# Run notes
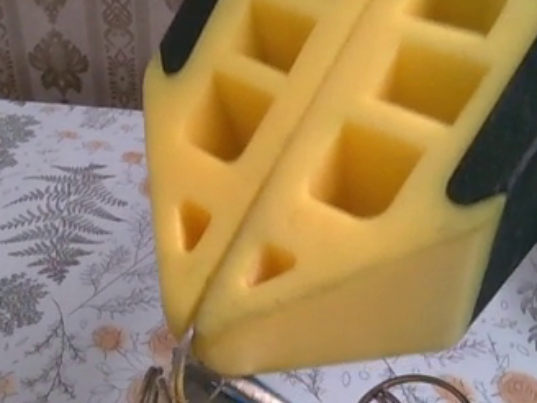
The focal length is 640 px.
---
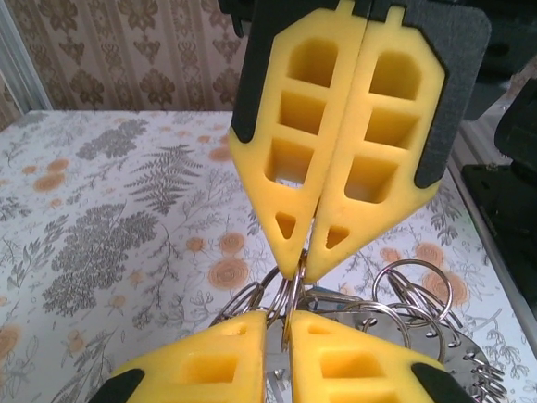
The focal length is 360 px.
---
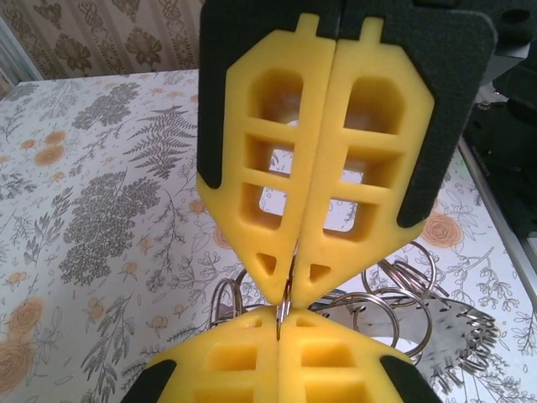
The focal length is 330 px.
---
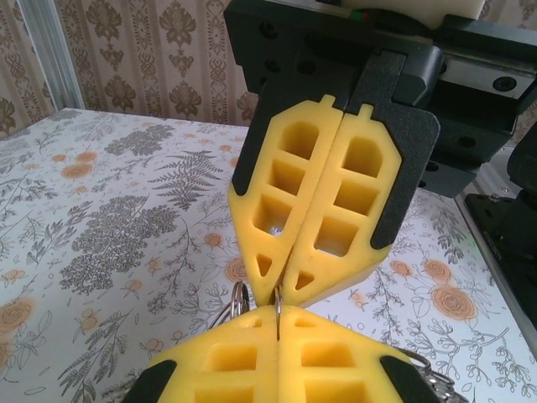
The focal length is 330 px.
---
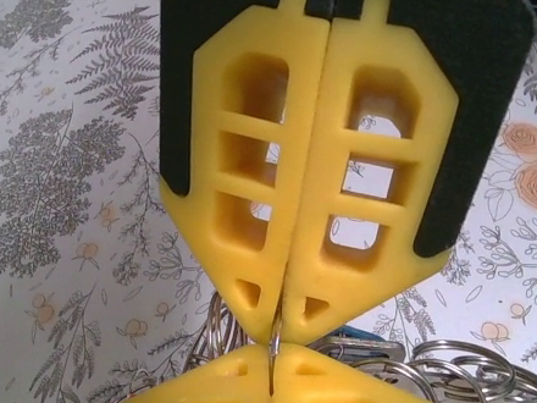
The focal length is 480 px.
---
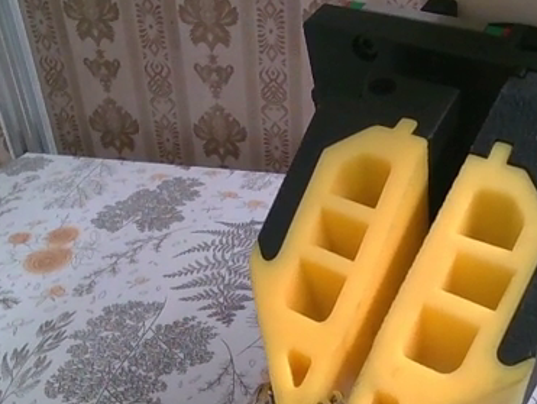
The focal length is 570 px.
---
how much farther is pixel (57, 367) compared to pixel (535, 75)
Pixel (57, 367) is 28.3 cm farther back.
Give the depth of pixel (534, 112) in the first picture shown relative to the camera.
Somewhere near 7.1 cm.
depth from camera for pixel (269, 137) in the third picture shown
Somewhere near 6.7 cm.
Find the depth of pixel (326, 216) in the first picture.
7.5 cm.
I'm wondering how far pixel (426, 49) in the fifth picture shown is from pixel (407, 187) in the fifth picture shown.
Roughly 2.1 cm in a straight line.
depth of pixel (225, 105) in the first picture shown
It's roughly 8.9 cm from the lens.
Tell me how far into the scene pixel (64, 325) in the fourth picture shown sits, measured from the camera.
About 27.0 cm from the camera.
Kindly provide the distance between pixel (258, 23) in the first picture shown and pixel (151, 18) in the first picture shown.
~59.2 cm
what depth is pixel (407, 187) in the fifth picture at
Looks like 7.6 cm.
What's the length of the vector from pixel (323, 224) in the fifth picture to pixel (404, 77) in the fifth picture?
It's about 2.7 cm.
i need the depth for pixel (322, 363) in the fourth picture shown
I'd estimate 7.3 cm.
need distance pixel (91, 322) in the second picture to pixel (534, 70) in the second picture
I'd say 70.7 cm.
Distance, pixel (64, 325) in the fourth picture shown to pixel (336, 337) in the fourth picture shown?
Close to 28.3 cm.
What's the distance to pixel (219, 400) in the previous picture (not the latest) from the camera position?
Somewhere near 7.1 cm.
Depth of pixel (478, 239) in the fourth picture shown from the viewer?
About 38.5 cm from the camera.
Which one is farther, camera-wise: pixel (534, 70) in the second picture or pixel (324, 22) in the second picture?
That would be pixel (534, 70) in the second picture.
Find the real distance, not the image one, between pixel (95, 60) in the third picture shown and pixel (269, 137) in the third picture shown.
The distance is about 70.0 cm.
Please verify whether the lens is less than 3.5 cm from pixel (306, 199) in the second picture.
no
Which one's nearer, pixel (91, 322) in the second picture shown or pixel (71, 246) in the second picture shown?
Pixel (91, 322) in the second picture shown, it seems.
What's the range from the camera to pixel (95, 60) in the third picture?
About 62.4 cm.
